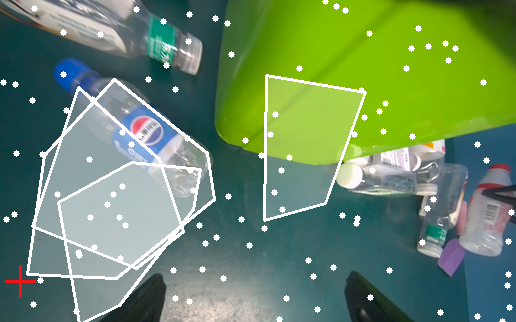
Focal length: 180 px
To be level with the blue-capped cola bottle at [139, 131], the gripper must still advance 10.8 centimeters.
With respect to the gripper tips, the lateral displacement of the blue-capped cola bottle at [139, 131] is 10.5 centimeters left.
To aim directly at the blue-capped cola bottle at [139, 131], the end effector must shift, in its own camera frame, up.
